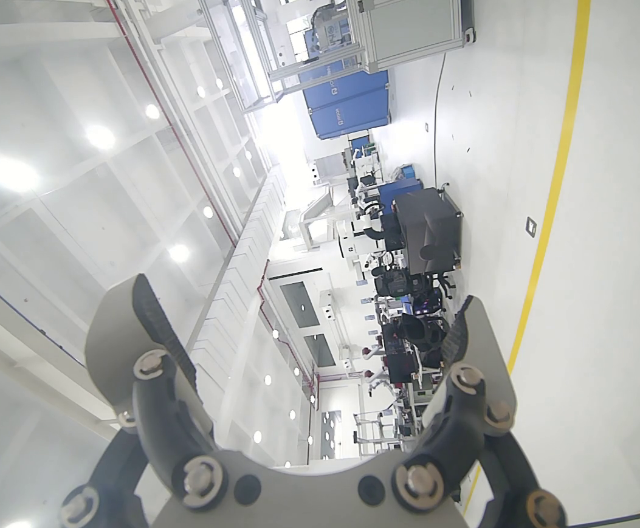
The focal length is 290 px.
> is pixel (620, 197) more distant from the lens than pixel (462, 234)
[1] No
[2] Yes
1
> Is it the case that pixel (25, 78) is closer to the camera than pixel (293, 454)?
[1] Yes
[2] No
1
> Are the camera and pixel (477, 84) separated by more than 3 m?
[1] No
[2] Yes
1
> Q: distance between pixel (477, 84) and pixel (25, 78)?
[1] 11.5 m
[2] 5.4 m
2
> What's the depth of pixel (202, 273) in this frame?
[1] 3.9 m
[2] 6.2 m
2
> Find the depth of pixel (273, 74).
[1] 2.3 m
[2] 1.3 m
1
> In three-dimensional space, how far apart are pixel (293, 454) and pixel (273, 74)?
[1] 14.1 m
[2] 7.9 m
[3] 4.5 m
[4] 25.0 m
2
